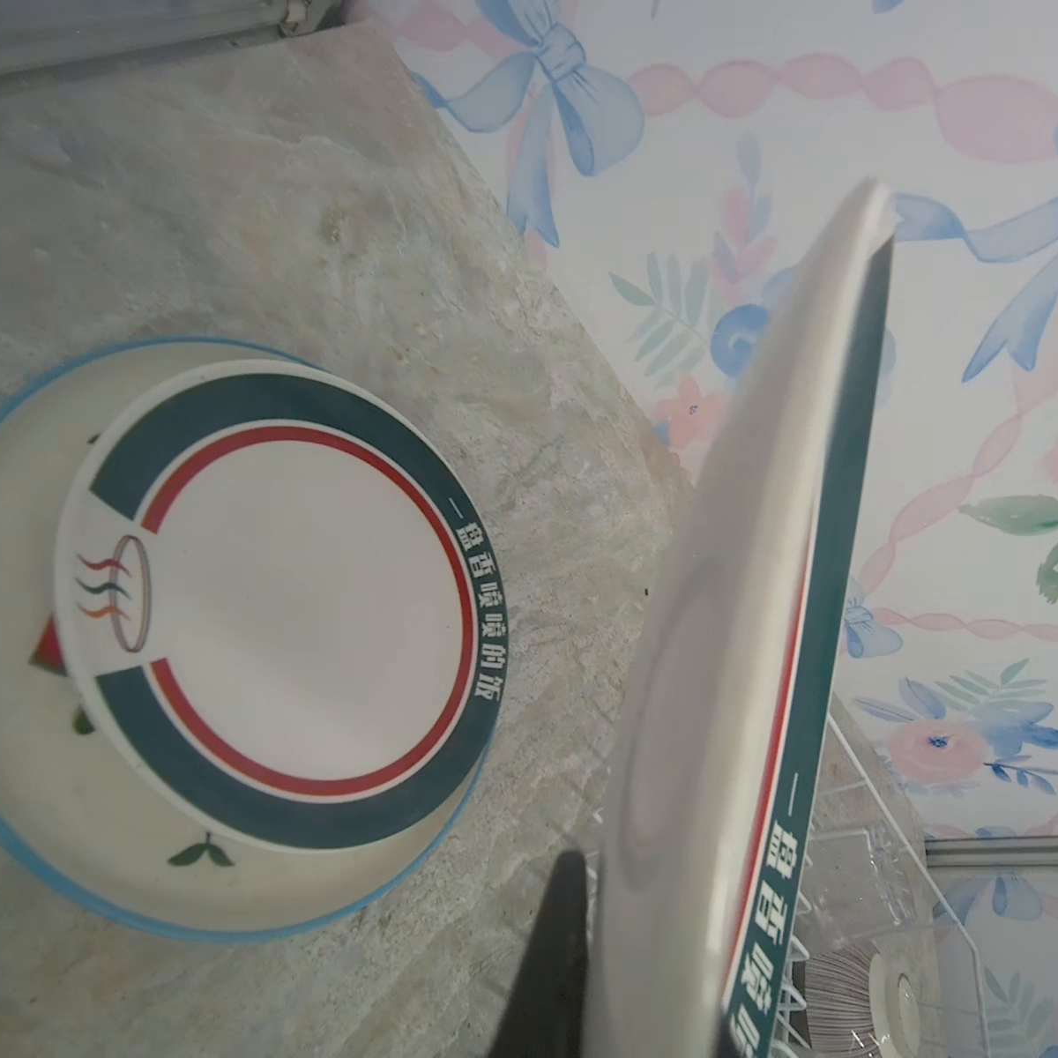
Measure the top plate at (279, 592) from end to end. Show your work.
Real size ≈ 17.4 cm
Opposite edges: (125, 754), (441, 460)
Size in pixels = √((441 - 125)² + (754 - 460)²) = 432 px
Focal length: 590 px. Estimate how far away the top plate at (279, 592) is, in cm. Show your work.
Depth = focal length × real size / size in pixels = 590 × 17.4 / 432 = 23.8 cm
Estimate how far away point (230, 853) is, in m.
0.194
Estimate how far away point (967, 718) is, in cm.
74.6
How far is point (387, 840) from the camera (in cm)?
23.3
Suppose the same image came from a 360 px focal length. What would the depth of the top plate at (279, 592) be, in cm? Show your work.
Depth = focal length × real size / size in pixels = 360 × 17.4 / 432 = 14.5 cm
